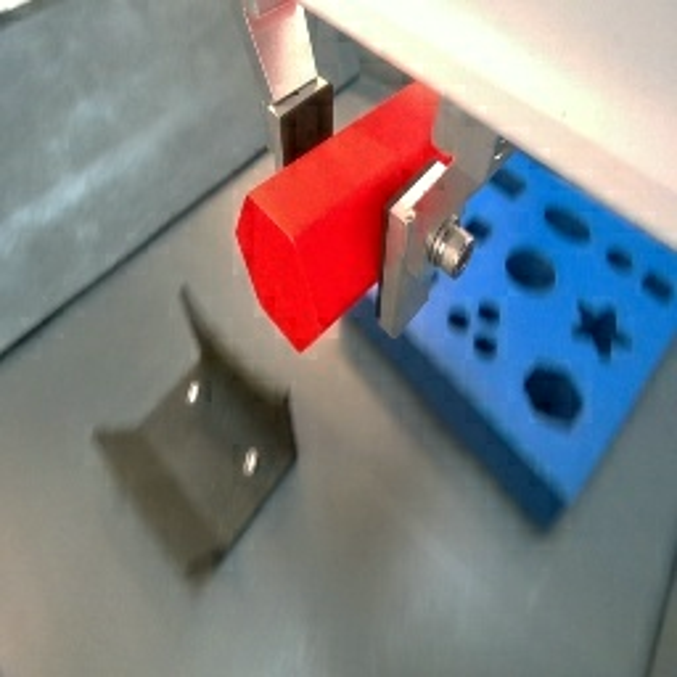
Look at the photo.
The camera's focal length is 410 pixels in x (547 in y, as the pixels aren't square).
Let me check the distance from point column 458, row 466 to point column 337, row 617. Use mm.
129 mm

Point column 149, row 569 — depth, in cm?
30.3 cm

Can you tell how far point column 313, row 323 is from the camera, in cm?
11.8 cm

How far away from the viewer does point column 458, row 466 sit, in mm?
333 mm

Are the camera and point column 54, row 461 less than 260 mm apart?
no

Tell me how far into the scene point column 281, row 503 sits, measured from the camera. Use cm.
32.4 cm

